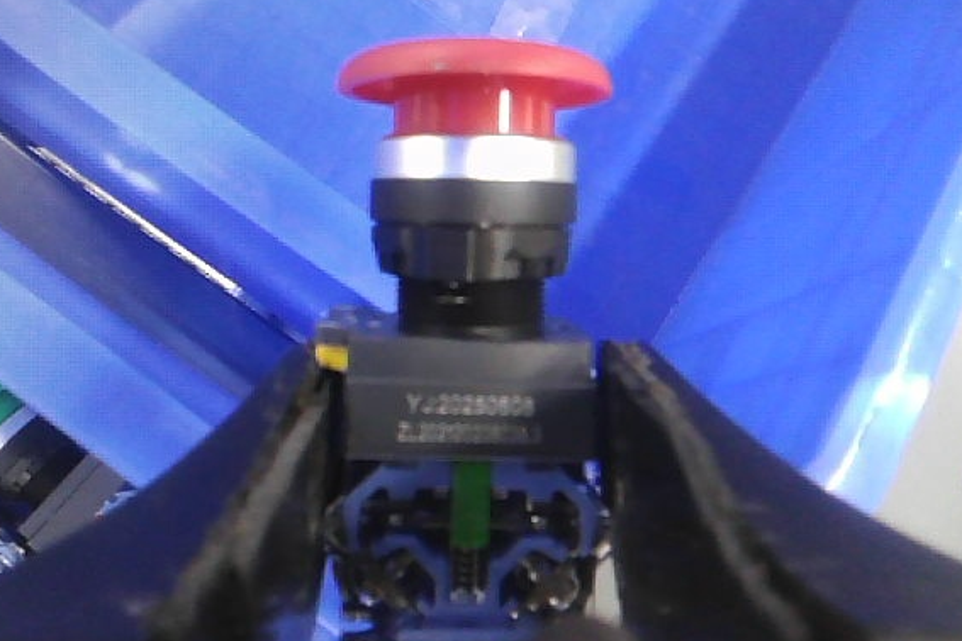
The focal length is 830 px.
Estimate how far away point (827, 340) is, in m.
0.203
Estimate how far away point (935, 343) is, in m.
0.184
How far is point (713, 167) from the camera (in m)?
0.378
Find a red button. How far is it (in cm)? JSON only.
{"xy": [460, 87], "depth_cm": 10.9}
